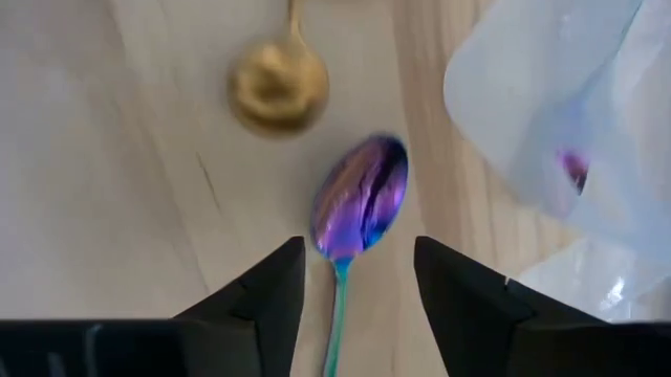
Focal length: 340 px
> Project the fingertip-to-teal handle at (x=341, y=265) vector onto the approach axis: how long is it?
4cm
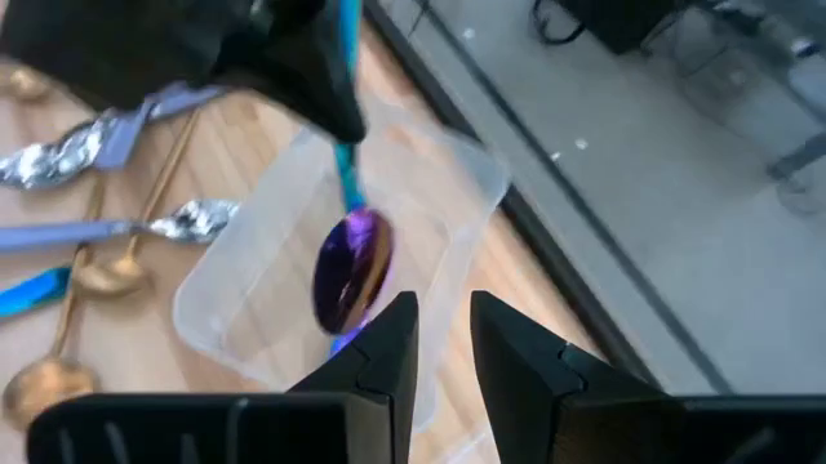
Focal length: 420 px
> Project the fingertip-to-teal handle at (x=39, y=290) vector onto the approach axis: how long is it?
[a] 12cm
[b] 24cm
[a]
